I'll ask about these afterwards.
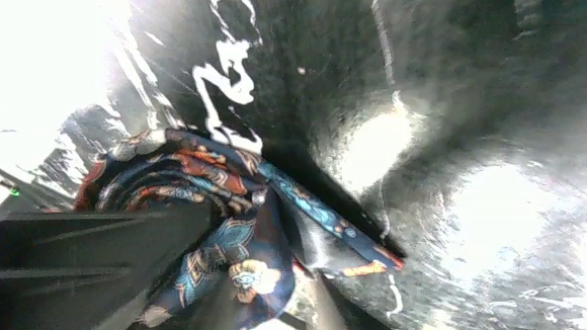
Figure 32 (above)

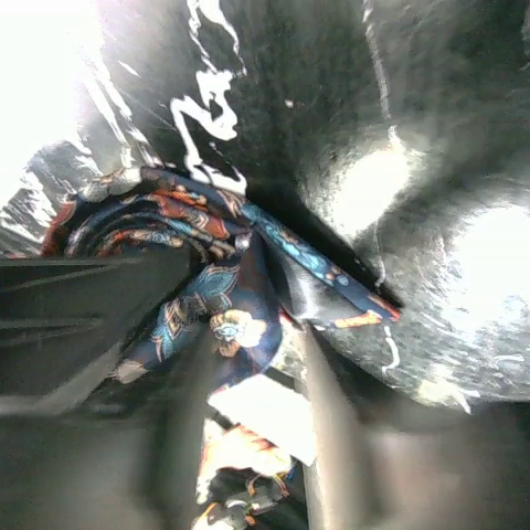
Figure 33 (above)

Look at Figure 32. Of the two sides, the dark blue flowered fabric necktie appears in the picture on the left.
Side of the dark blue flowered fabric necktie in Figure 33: left.
